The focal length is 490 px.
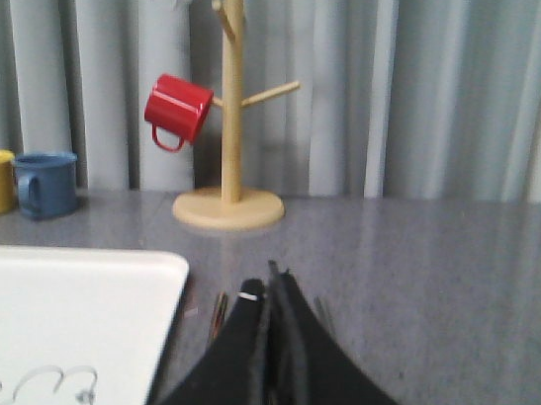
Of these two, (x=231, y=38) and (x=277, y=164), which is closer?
(x=231, y=38)

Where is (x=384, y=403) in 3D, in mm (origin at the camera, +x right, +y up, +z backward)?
(15, -27, -68)

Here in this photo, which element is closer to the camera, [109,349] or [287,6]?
[109,349]

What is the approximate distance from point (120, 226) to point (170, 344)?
0.256 m

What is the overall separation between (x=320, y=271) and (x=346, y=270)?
26mm

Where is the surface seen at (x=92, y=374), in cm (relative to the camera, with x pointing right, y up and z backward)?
(-11.6, -11.2, -32.3)

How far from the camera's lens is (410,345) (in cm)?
37.3

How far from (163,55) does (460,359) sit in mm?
521

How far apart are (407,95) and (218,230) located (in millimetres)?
346

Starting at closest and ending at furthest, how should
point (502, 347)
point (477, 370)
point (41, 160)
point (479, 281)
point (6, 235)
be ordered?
point (477, 370) → point (502, 347) → point (479, 281) → point (6, 235) → point (41, 160)

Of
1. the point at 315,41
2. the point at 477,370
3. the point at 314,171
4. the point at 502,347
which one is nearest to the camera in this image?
the point at 477,370

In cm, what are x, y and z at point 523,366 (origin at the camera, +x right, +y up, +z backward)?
(17.8, -11.5, -35.4)

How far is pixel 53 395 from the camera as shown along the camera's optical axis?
303mm

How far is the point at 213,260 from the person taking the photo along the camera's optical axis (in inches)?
19.73

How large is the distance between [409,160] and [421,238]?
0.617ft

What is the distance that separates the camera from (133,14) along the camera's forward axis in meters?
0.674

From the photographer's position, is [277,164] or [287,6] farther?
[277,164]

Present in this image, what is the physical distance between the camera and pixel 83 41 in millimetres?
659

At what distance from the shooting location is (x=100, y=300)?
0.412 m

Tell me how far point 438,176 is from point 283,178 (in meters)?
0.232

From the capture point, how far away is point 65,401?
0.299 m

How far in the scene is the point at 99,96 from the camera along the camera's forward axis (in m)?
0.686

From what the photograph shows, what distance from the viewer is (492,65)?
2.283ft
